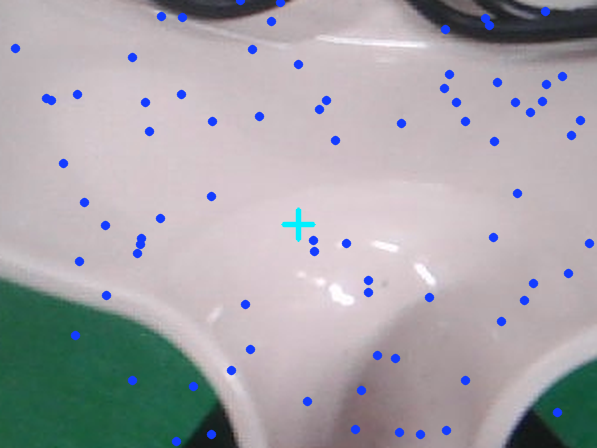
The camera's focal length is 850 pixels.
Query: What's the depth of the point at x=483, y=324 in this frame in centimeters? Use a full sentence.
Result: The range from the camera to the point at x=483, y=324 is 10.1 cm.
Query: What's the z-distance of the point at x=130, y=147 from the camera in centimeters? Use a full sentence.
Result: From the viewpoint of this photo, the point at x=130, y=147 is 11.7 cm away.
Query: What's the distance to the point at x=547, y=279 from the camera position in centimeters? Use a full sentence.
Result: The z-distance from the camera to the point at x=547, y=279 is 10.3 cm.
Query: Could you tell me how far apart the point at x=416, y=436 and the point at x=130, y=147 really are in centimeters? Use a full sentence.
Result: The distance separating the point at x=416, y=436 and the point at x=130, y=147 is roughly 5.4 cm.
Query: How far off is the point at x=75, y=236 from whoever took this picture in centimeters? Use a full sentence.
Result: From the lens, the point at x=75, y=236 is about 10.0 cm away.
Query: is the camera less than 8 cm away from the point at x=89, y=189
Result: No.
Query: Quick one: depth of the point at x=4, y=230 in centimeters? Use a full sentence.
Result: The point at x=4, y=230 appears at a camera distance of 9.4 cm.
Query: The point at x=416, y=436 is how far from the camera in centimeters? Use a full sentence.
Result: In this image, the depth of the point at x=416, y=436 is roughly 10.3 cm.
